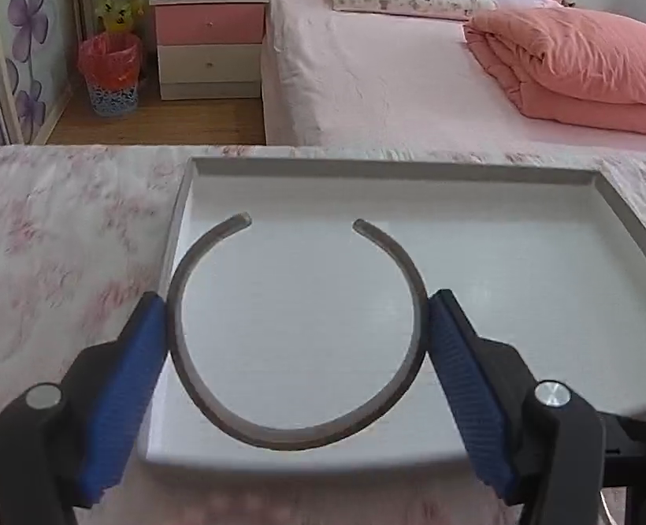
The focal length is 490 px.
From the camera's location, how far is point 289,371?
0.244m

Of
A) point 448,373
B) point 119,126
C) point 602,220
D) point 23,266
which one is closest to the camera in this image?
point 448,373

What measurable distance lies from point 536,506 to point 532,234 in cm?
31.1

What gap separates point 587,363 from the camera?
10.19 inches

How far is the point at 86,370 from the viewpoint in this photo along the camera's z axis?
83 millimetres

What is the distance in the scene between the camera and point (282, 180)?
1.074ft

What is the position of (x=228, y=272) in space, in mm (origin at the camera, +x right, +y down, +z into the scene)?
(-56, 6, 286)

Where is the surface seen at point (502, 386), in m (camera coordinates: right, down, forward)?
(0.032, 0.024, 0.083)

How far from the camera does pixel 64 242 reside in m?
0.289

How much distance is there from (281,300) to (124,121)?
173.9cm

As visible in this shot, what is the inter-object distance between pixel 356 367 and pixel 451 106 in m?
1.031

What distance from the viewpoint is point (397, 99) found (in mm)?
1129

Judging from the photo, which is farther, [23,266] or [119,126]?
[119,126]

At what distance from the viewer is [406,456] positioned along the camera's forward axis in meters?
0.216

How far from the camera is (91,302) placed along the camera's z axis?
25.9cm

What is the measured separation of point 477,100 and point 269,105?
666 mm

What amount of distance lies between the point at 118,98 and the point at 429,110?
4.102 ft

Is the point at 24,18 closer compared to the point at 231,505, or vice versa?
the point at 231,505

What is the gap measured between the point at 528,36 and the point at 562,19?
0.563 feet

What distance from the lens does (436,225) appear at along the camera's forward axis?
334 mm

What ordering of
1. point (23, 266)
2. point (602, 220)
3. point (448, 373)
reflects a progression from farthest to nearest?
1. point (602, 220)
2. point (23, 266)
3. point (448, 373)

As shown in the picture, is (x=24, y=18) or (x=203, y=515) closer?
(x=203, y=515)

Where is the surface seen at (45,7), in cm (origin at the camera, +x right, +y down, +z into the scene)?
(-106.8, -93.5, 143.5)
